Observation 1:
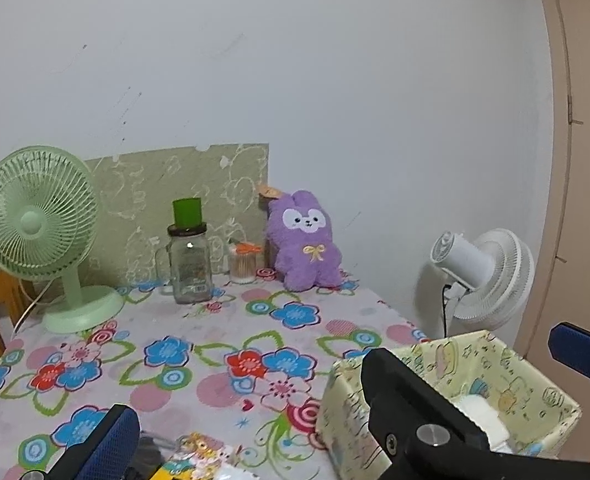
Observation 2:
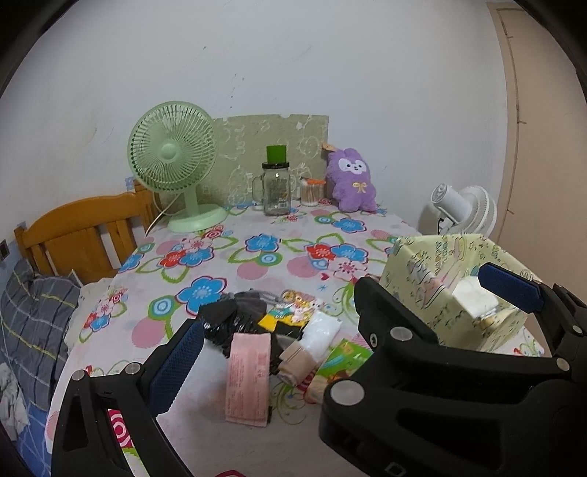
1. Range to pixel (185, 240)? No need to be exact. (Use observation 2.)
48 centimeters
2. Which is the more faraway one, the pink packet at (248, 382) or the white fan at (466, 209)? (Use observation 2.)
the white fan
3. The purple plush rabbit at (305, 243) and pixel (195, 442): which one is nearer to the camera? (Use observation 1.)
pixel (195, 442)
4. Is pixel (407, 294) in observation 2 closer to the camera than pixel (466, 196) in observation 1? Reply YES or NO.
YES
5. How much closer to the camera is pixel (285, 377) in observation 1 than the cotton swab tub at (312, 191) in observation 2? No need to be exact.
24 centimeters
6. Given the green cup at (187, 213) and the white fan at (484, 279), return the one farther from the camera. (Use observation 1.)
the white fan
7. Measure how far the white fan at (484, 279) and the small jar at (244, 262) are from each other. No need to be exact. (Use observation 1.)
58 centimeters
